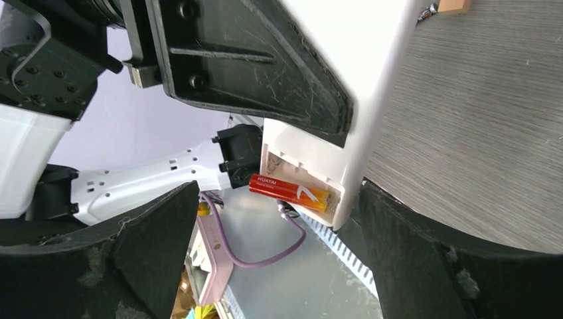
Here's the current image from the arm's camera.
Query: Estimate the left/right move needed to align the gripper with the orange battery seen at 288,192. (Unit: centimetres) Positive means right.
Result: 0.6
